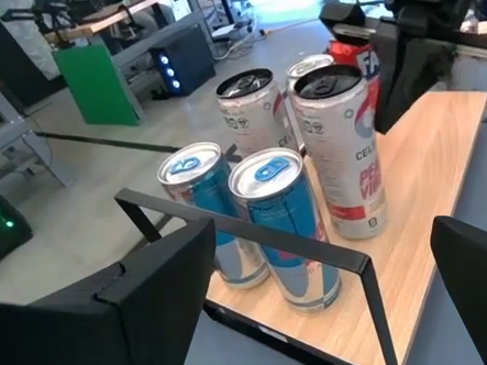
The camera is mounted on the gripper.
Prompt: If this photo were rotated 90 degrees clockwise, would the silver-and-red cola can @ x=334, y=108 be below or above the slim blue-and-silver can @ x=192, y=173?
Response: below

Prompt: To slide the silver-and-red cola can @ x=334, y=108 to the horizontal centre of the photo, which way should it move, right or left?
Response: left

